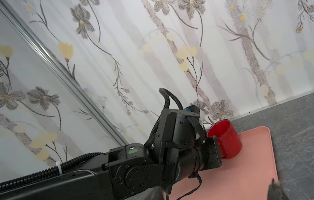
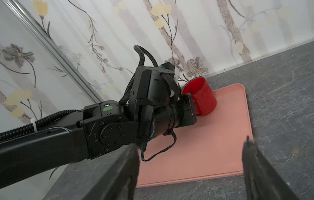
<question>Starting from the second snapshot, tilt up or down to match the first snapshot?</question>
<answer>up</answer>
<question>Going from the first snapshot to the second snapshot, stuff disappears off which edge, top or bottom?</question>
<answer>top</answer>
